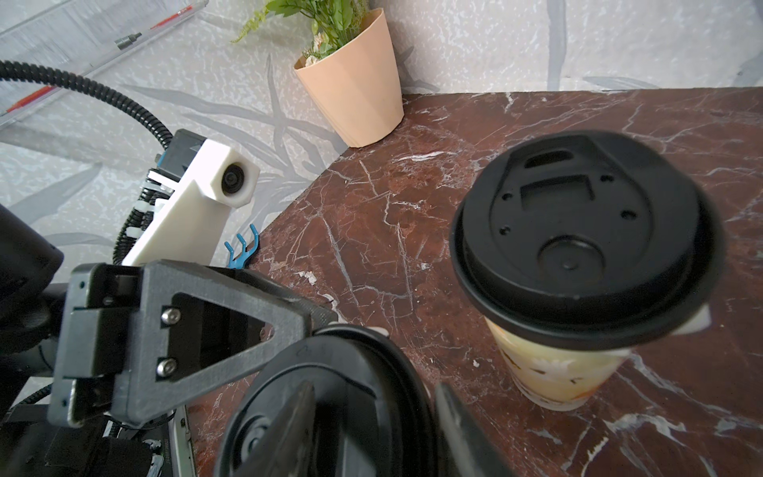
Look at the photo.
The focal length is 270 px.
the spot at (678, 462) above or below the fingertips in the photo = below
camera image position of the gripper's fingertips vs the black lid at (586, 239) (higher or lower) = lower
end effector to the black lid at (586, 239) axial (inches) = 0.9
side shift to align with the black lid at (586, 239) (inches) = 2.9 to the right
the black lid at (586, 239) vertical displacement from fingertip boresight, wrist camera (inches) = 1.8 up
